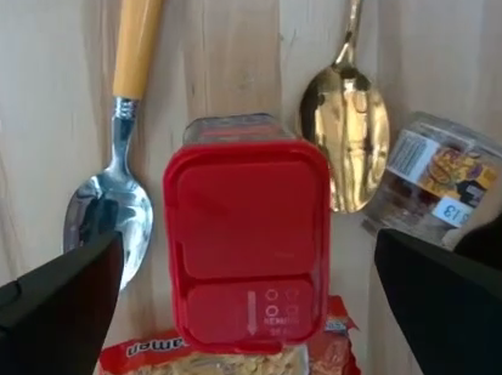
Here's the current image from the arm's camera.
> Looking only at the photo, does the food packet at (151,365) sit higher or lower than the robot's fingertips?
Lower
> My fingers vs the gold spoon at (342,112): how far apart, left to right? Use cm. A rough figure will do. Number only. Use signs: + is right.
+4
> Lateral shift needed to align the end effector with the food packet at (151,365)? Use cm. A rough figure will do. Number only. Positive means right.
-4
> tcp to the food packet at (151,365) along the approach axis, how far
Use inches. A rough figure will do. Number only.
2
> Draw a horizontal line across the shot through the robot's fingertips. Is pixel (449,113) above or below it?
Above
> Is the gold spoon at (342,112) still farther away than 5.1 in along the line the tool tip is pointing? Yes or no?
No
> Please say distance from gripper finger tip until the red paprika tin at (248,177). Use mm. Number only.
19
